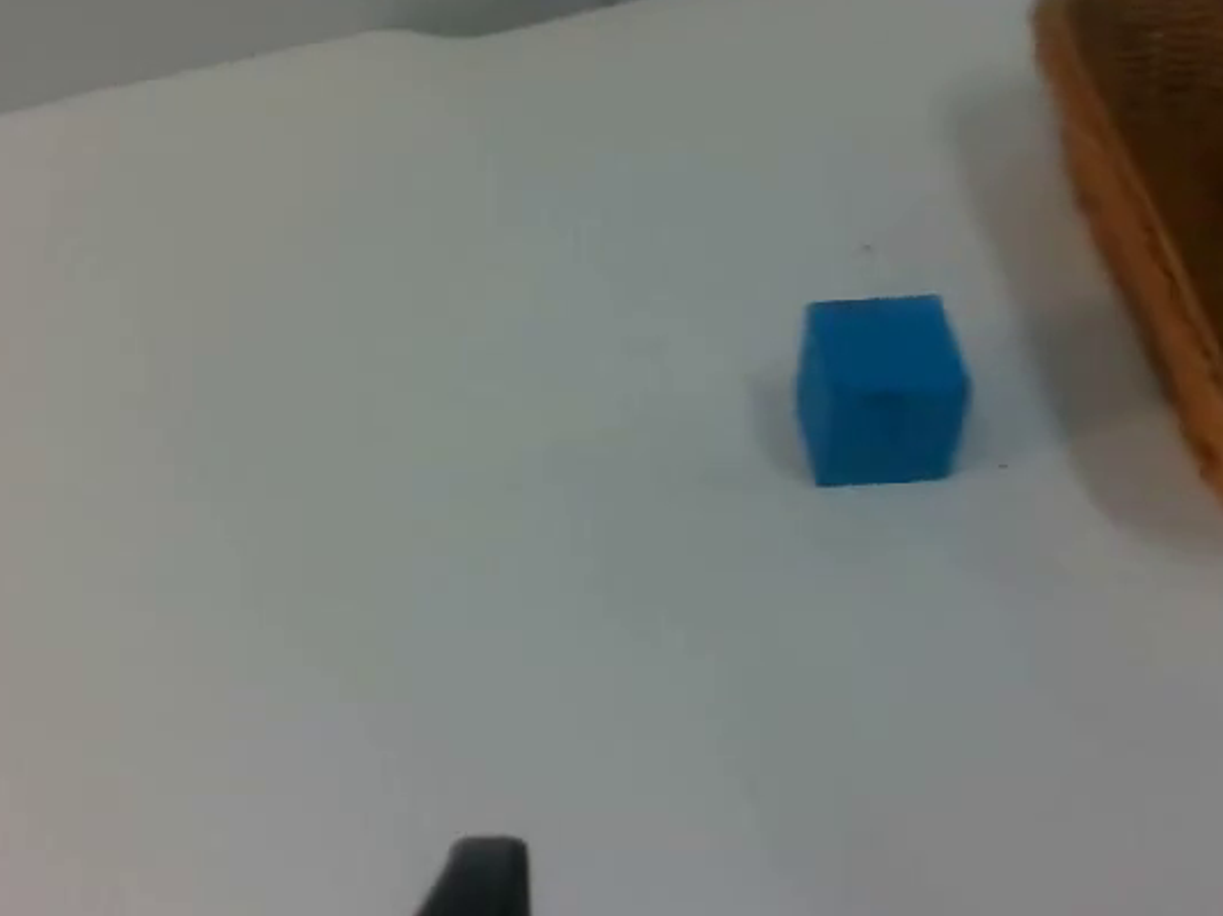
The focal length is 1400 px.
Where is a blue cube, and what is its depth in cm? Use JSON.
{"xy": [882, 372], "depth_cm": 49.4}
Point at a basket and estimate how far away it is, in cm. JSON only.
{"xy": [1162, 62], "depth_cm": 63.8}
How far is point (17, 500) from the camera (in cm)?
53.3
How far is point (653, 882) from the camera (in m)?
0.425
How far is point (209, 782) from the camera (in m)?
0.452
